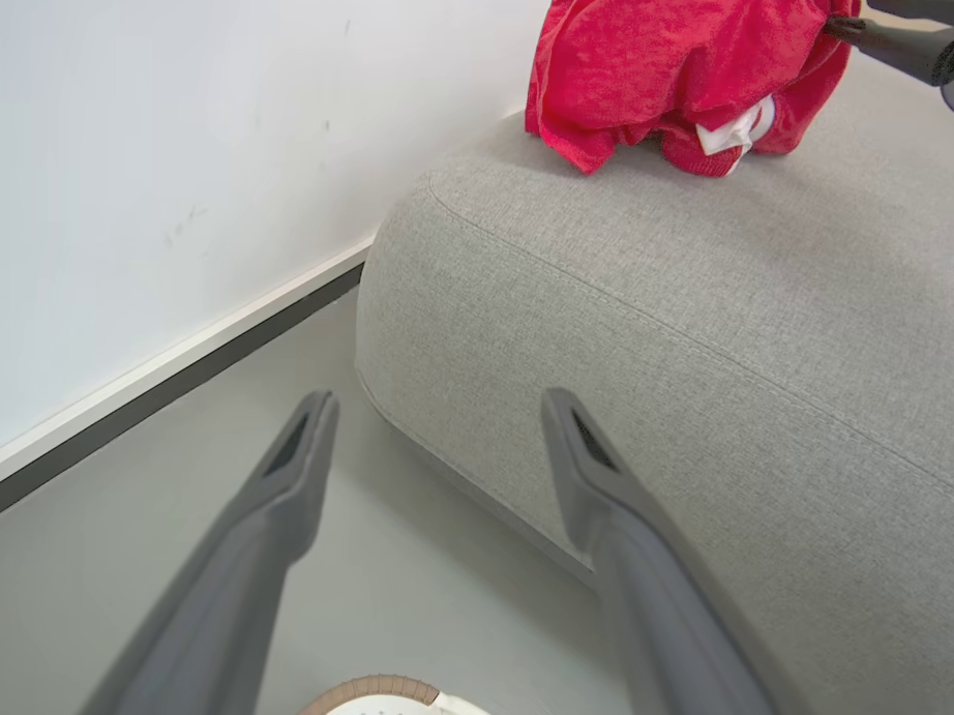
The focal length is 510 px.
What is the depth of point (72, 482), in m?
0.521
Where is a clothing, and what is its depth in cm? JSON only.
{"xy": [668, 43], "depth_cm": 31.2}
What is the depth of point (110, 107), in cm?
38.9
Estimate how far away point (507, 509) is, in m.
0.469
